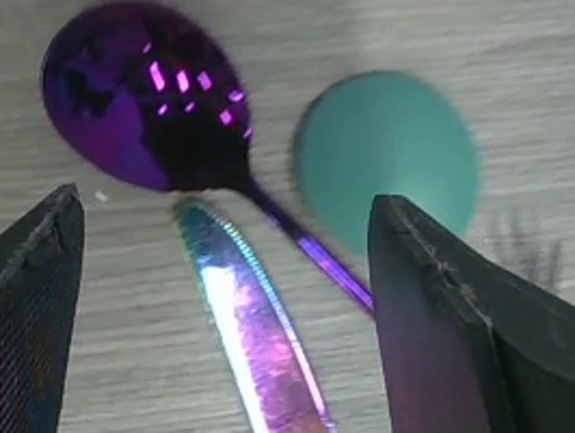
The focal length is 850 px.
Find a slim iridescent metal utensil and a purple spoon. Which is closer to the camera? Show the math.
Slim iridescent metal utensil: pixel (284, 388), depth ≈ 21.3 cm
Purple spoon: pixel (143, 96), depth ≈ 18.4 cm
Compare the depths: 18.4 < 21.3
Closer: purple spoon
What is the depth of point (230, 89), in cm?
19.5
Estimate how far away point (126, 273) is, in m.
0.21
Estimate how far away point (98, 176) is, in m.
0.20
